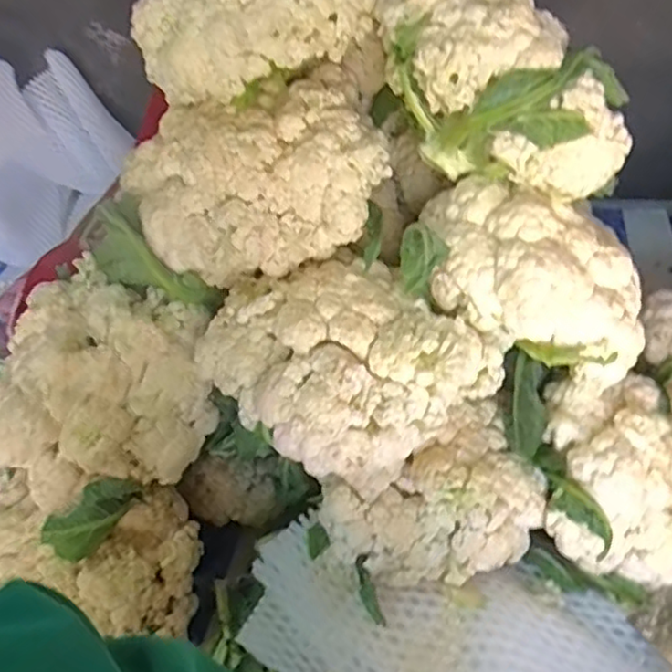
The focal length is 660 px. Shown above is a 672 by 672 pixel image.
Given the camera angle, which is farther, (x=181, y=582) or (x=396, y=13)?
(x=181, y=582)

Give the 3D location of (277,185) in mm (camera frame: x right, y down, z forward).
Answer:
(-43, -110, 486)

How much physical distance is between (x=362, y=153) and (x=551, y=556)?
347mm

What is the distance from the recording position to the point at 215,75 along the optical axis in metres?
0.456

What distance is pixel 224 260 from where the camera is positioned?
19.01 inches

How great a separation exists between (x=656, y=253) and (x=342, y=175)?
58.1 centimetres

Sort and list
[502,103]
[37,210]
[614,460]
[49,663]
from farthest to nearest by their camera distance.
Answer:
[37,210], [614,460], [502,103], [49,663]

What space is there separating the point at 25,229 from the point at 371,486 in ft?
2.351

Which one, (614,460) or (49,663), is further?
(614,460)

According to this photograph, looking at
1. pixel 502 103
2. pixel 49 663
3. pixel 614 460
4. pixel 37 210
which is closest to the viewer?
pixel 49 663

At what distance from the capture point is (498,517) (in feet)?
1.558

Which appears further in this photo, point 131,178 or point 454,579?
point 131,178

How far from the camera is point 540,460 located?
0.478 metres

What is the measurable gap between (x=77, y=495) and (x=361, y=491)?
0.201 meters

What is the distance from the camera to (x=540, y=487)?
49.6 cm

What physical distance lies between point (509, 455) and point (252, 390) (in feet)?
0.667

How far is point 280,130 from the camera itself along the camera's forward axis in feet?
1.606

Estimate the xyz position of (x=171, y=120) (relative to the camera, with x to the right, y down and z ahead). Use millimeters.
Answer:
(-135, -176, 545)

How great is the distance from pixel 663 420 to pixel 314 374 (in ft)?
0.893

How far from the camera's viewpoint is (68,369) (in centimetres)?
47.0

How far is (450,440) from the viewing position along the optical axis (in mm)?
497

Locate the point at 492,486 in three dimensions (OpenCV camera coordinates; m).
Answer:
(0.108, 0.104, 0.460)

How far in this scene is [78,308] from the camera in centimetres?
51.6
